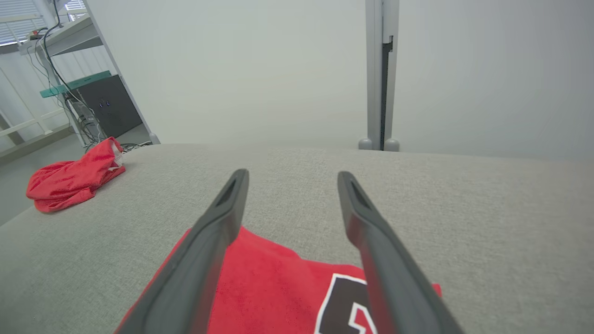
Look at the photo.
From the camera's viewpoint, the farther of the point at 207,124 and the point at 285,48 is the point at 207,124.
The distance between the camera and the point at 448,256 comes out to 0.19 m.
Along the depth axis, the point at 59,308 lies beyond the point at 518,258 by 0.04 m.
